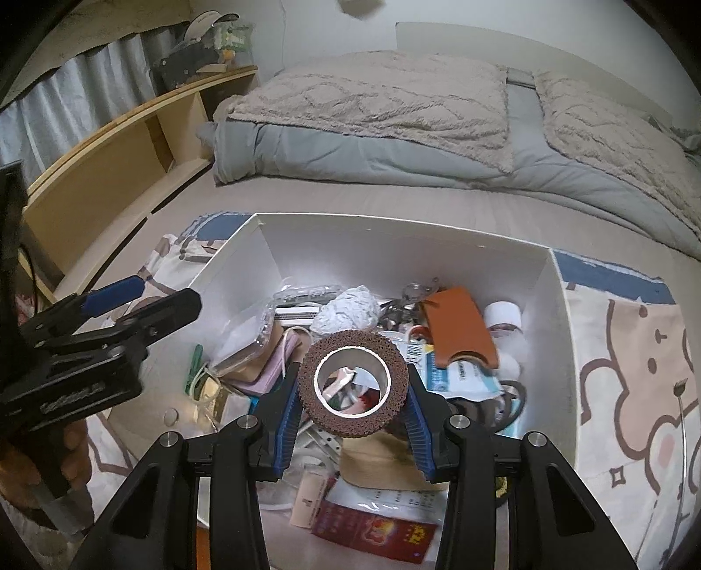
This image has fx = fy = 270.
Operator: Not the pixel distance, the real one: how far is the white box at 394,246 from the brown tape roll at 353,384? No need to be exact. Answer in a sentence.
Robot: As the crow flies, the white box at 394,246 to the brown tape roll at 353,384 is 0.13 m.
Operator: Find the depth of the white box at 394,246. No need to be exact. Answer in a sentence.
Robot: The camera is separated from the white box at 394,246 by 0.25 m.
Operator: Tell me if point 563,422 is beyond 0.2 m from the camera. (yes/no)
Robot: No.
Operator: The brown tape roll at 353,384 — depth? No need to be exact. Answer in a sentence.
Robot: The image puts the brown tape roll at 353,384 at a depth of 0.21 m.
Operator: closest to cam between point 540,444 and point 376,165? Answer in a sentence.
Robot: From the camera's viewpoint, the closer of point 540,444 and point 376,165 is point 540,444.
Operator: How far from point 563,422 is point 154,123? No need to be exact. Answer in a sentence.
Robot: Going straight from point 154,123 to point 563,422 covers 1.26 m.
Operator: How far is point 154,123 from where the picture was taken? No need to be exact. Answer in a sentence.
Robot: From the lens, point 154,123 is about 0.64 m away.
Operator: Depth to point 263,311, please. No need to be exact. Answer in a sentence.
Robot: The distance between the lens and point 263,311 is 0.24 m.
